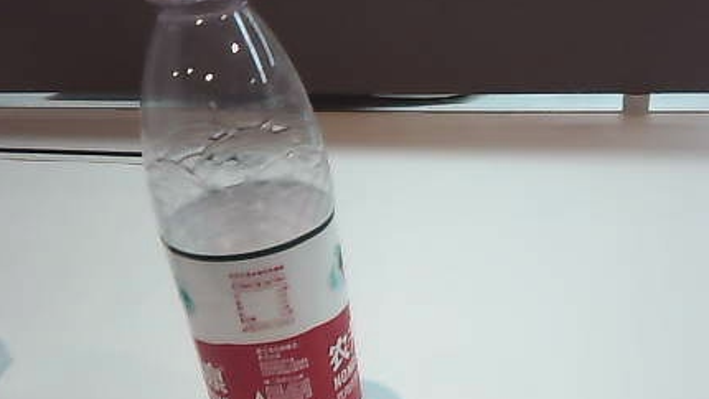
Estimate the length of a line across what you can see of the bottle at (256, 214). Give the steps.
Physical span ≈ 6.3 cm
Opposite edges: (160, 235), (332, 198)
Span in pixels = sqrt((332 - 160)^2 + (235 - 198)^2) = 176 px
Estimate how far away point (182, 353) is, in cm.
43.1
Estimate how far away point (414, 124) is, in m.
0.727
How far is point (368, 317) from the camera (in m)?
0.445
